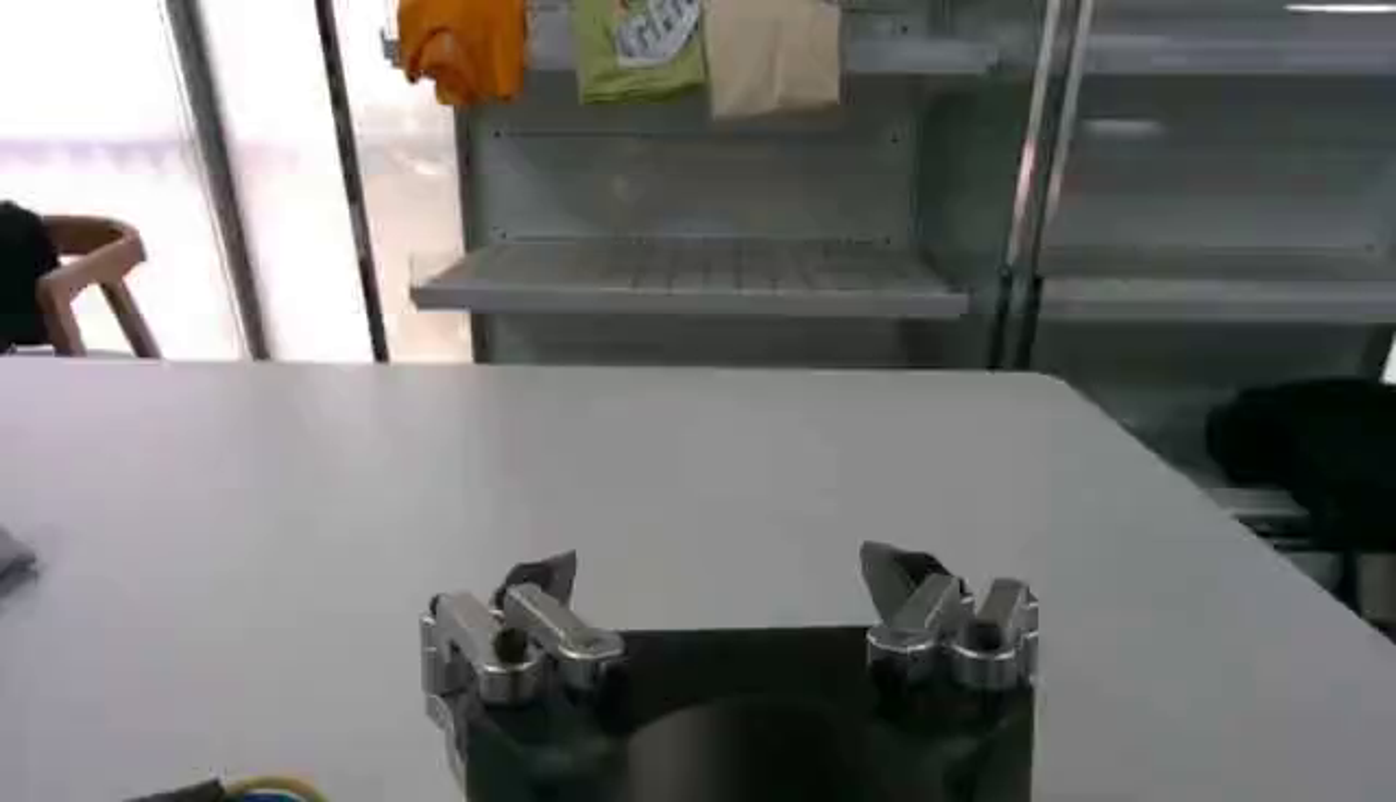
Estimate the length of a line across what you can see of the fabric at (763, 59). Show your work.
True size ~ 18.8 cm
Edges: (707, 59), (838, 59)
Size in the image = 838 - 707 = 131 px
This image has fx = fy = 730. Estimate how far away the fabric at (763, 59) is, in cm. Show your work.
Distance = focal length * true size / size in the image = 730 * 18.8 / 131 = 104.8 cm
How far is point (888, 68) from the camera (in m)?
1.050
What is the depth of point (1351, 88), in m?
1.362
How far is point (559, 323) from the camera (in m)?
1.564
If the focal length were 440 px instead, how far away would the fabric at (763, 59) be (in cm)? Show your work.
Distance = focal length * true size / size in the image = 440 * 18.8 / 131 = 63.1 cm
